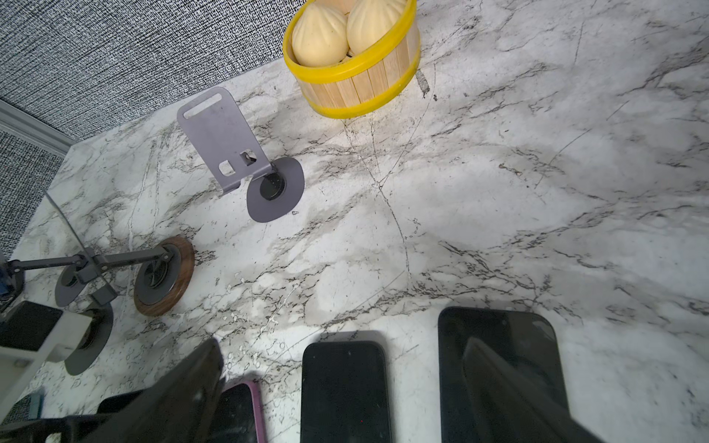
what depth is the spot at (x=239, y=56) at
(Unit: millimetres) Roughly 462 millimetres
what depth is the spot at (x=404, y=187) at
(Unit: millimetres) Roughly 252 millimetres
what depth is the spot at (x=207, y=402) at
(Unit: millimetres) Roughly 86 millimetres
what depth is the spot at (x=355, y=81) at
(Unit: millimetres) Roughly 270 millimetres
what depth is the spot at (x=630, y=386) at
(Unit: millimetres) Roughly 148 millimetres
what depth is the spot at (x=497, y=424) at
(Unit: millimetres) Roughly 79 millimetres
